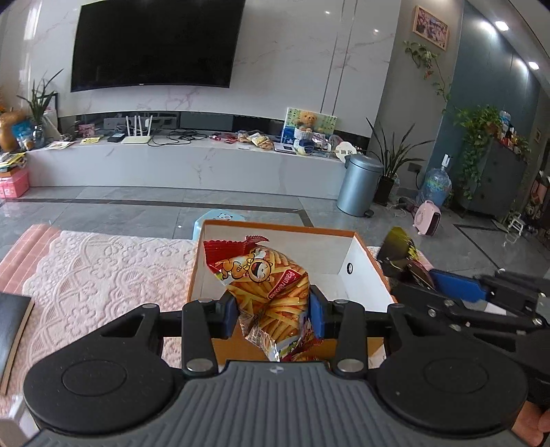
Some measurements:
(1) What's the 3D distance pixel [220, 25] to pixel [473, 192]? Use meters. Number only.
Solution: 2.70
(2) 0.9 m: is pixel [473, 192] farther than that from the camera?
Solution: Yes.
(3) farther from camera: pixel [443, 142] or pixel [281, 32]?
Solution: pixel [443, 142]
